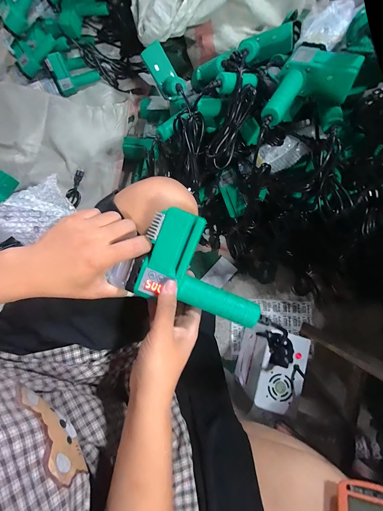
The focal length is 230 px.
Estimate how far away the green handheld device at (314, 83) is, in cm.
37.0
